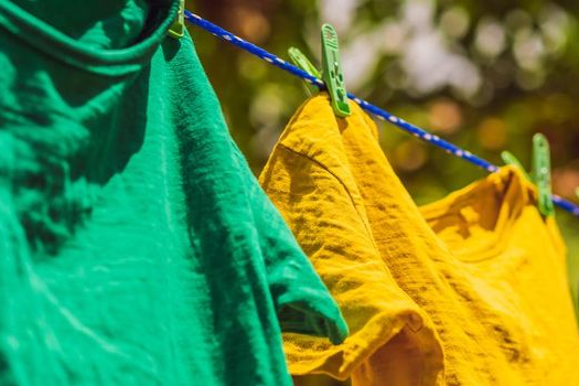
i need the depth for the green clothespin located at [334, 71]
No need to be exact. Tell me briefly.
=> About 1.3 metres from the camera.
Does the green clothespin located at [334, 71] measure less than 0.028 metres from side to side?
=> yes
